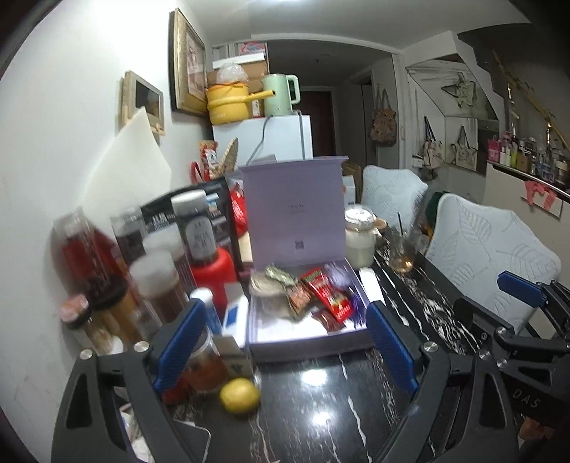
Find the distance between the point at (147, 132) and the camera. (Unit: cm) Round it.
Approx. 44 cm
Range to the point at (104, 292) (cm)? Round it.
Approx. 25 cm
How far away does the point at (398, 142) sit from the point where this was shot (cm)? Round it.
Approx. 177 cm
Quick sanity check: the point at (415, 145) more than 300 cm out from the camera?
Nope
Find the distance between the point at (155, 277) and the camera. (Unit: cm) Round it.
Approx. 21 cm
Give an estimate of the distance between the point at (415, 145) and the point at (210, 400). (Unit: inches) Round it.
Approx. 92 in
